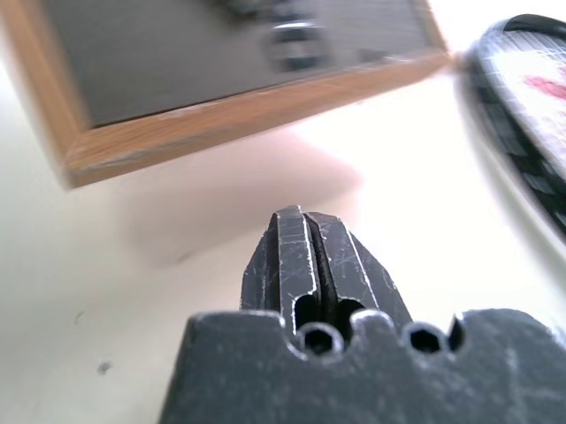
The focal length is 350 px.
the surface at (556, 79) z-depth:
0.298 metres
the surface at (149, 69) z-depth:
0.105 metres
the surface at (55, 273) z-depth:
0.140 metres
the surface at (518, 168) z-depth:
0.246 metres
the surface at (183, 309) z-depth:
0.145 metres
